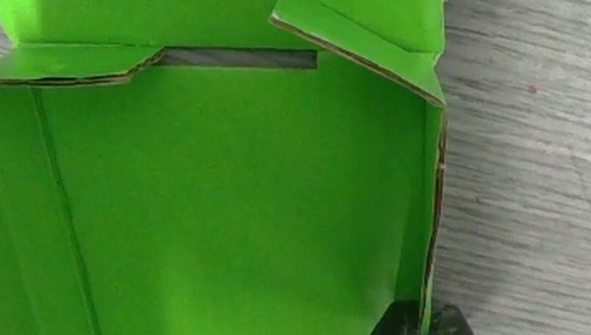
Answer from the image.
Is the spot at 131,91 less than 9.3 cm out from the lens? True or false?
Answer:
false
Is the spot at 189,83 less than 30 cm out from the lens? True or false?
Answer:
true
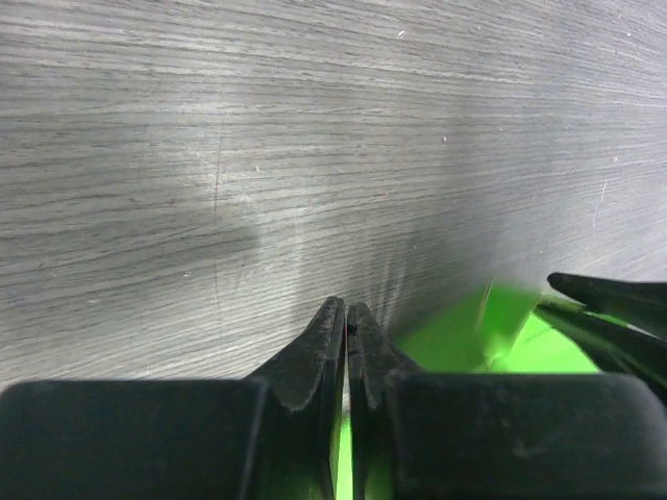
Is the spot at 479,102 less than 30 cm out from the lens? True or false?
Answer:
true
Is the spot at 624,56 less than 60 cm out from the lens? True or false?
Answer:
true
